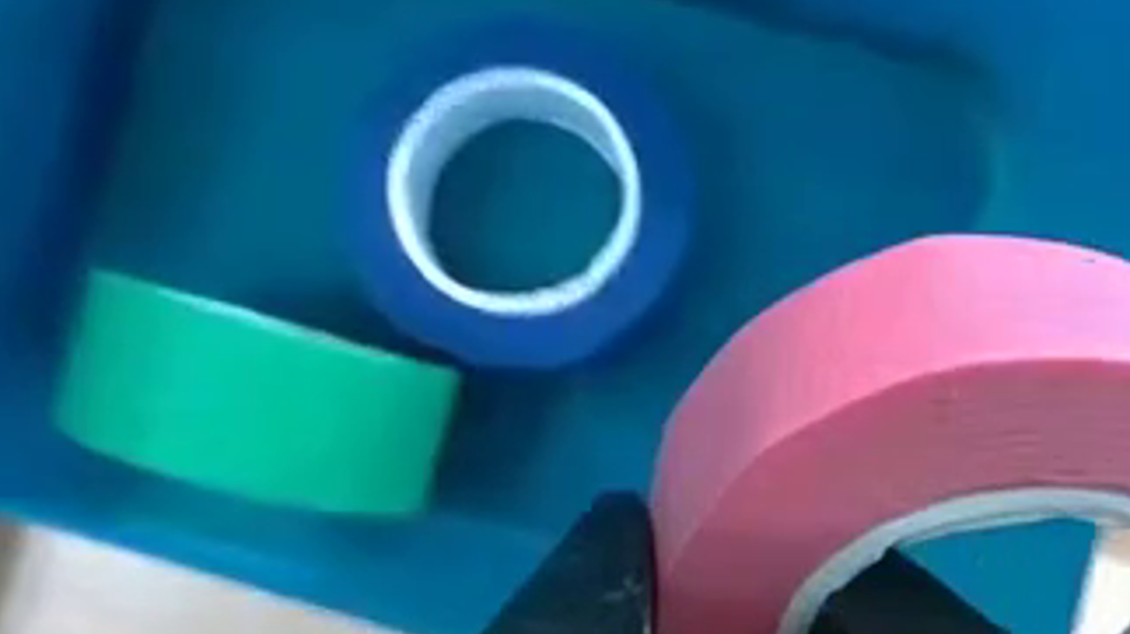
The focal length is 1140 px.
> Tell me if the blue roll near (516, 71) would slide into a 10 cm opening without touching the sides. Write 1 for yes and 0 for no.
1
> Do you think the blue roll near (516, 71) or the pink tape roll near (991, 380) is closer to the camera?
the pink tape roll
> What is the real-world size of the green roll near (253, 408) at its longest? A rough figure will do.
roughly 6 cm
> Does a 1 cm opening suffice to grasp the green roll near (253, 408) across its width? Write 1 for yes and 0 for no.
0
